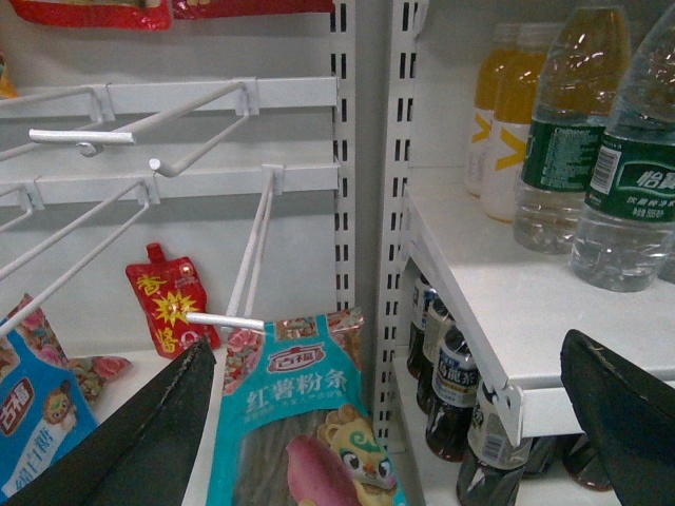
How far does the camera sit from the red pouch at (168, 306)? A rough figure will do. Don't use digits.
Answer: fifty-eight centimetres
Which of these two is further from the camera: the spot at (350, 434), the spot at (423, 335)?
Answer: the spot at (423, 335)
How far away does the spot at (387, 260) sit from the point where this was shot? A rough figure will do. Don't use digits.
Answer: sixty-two centimetres
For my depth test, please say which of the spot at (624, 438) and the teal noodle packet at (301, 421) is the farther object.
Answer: the teal noodle packet at (301, 421)
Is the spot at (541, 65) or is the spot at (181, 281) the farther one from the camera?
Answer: the spot at (181, 281)
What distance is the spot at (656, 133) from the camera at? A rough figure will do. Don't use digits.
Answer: twenty-eight centimetres
